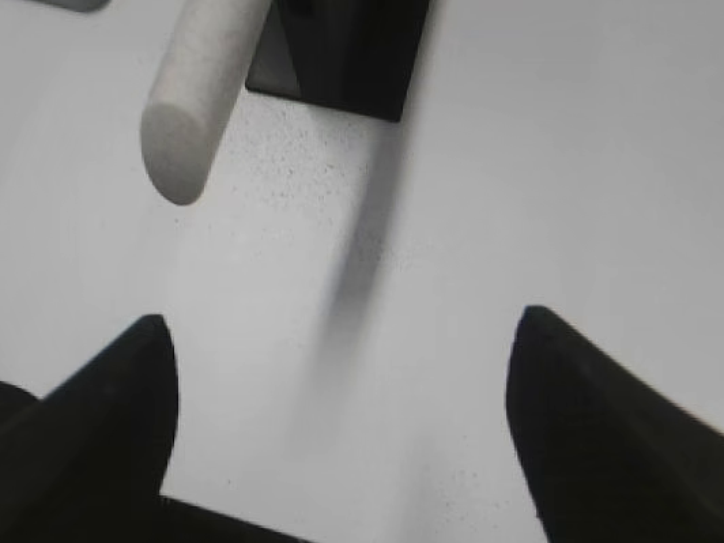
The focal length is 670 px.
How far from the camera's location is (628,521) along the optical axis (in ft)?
0.262

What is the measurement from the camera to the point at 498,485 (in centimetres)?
28.3

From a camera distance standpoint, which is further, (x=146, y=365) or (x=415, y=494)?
(x=415, y=494)

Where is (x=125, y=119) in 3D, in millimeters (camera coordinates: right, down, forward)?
(-116, -75, 324)

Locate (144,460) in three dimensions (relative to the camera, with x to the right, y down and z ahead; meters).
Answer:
(-0.034, 0.029, 0.106)

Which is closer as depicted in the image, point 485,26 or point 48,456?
point 48,456

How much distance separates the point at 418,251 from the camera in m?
0.305

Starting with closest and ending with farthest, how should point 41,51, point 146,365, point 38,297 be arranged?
point 146,365 < point 38,297 < point 41,51

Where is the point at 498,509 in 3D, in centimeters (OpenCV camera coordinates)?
(5.5, 9.6, 28.1)

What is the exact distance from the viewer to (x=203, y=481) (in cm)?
28.7

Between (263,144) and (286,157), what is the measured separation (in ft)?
0.043

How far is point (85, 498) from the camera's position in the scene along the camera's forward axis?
0.085m

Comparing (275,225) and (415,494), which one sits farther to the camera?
(275,225)

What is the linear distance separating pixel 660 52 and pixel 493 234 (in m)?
0.123

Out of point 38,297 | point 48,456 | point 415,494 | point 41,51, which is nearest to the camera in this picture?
point 48,456

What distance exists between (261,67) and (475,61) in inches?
4.14

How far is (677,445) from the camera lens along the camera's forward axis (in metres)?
0.079

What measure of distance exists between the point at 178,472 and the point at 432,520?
0.107m

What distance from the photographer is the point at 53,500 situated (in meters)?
0.075

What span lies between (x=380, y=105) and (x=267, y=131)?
56 mm

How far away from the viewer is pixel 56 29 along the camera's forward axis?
33.5 centimetres

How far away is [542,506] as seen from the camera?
0.110 meters

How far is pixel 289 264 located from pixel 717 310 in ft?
0.617
